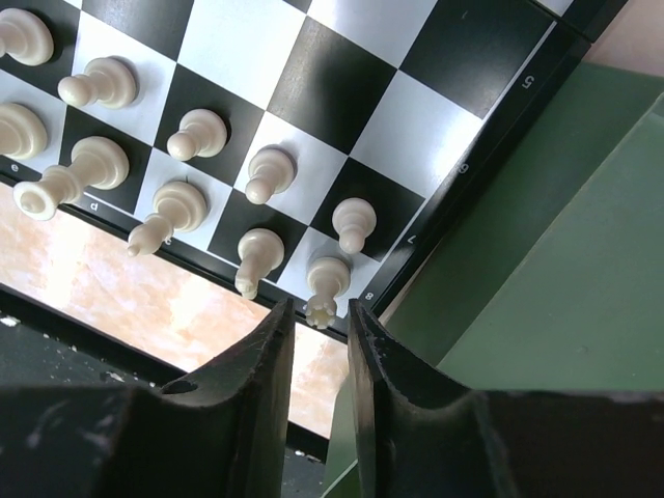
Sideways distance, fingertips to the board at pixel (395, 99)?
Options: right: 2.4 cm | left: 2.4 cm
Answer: right: 2.4 cm
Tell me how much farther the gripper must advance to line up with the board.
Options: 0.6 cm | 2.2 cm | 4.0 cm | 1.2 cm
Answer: 4.0 cm
